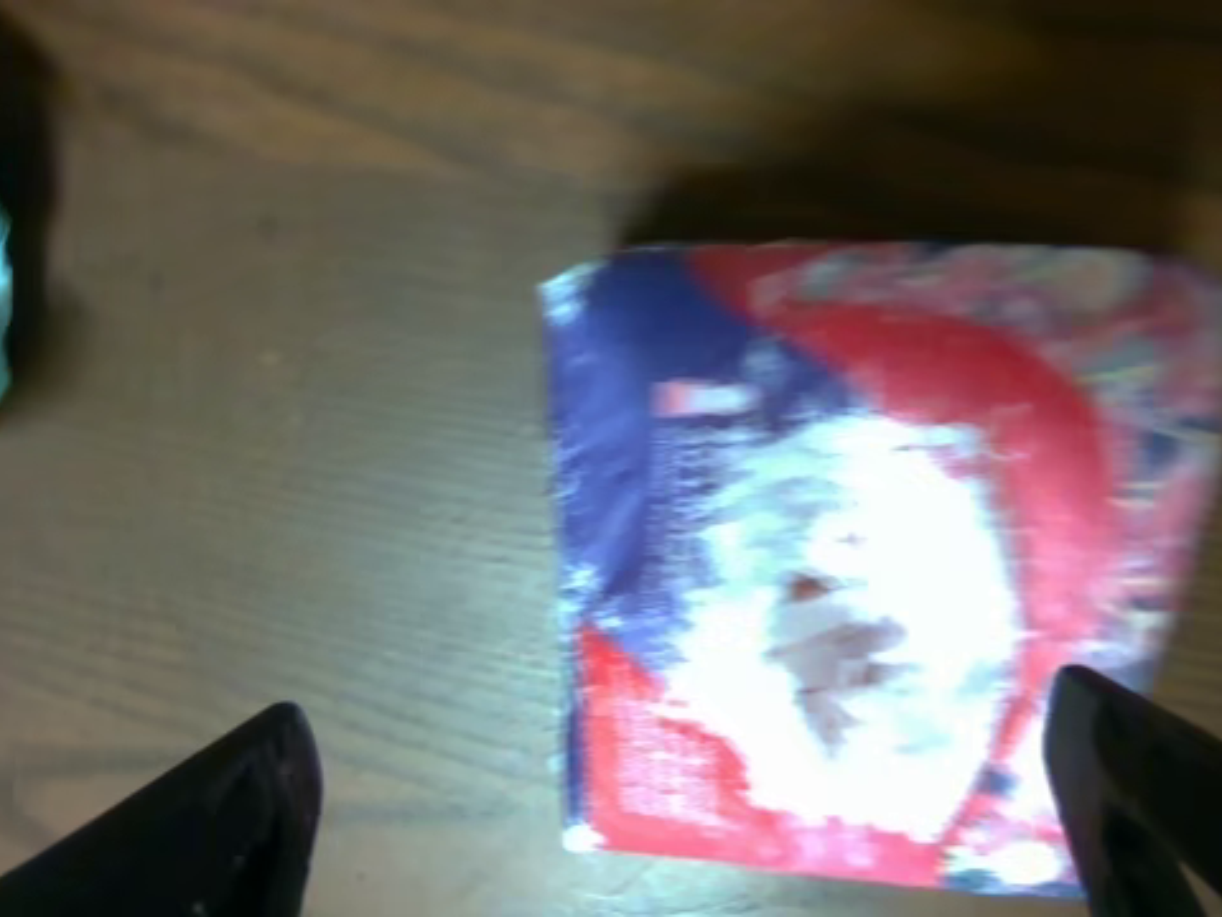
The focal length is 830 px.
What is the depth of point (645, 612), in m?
0.156
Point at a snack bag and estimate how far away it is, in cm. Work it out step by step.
Location: (887, 434)
Edges: (561, 548), (1184, 577)
Size in pixels = √((1184 - 561)² + (577 - 548)²) = 624 px
Physical size ≈ 11.0 cm
Depth = focal length × physical size / size in pixels = 830 × 11.0 / 624 = 14.6 cm
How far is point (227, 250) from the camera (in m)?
0.216
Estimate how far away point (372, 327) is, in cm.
21.5
